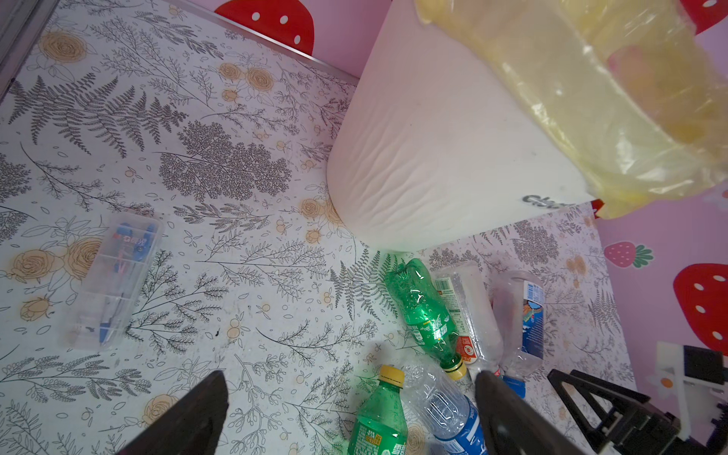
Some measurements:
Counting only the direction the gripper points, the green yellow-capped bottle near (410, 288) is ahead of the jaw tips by 21.5 cm.
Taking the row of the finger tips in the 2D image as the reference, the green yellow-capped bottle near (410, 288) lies above it.
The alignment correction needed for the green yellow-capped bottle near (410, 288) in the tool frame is 8.0 cm right and 12.0 cm down.
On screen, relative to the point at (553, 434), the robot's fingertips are higher.
